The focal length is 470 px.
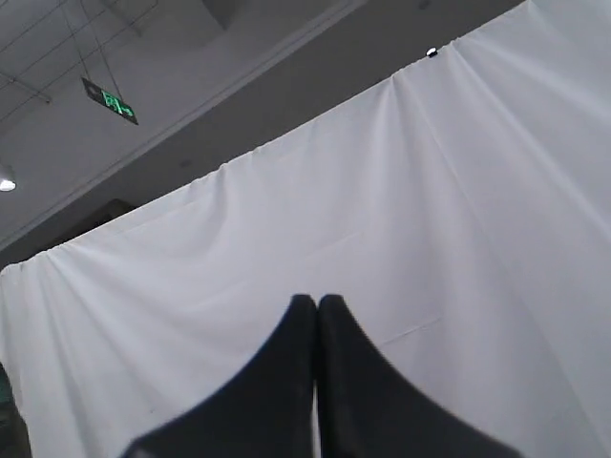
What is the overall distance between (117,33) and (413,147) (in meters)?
3.907

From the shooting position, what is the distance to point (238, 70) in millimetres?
3599

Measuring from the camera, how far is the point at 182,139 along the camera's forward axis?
3.753m

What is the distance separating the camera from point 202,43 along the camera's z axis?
12.164 feet

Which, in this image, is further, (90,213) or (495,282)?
(90,213)

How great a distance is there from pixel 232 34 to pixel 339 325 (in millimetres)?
3841

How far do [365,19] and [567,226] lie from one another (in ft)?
10.018

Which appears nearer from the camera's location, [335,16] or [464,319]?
[464,319]

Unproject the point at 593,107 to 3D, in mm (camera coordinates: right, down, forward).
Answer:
(360, -129, 593)

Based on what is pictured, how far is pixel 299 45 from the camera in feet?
11.122

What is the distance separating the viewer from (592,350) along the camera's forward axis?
0.561m

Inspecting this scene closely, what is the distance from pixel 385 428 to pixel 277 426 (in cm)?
1.4

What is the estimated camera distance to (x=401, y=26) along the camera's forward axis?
336.1cm

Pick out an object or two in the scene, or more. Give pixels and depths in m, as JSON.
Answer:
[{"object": "curtain", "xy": [430, 191], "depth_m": 0.651}]

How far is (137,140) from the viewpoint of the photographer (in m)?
3.805

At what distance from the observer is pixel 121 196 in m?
4.031

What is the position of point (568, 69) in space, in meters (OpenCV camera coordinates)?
(0.345, -0.185, 0.621)

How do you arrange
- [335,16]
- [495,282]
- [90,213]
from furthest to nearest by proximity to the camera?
[90,213]
[335,16]
[495,282]
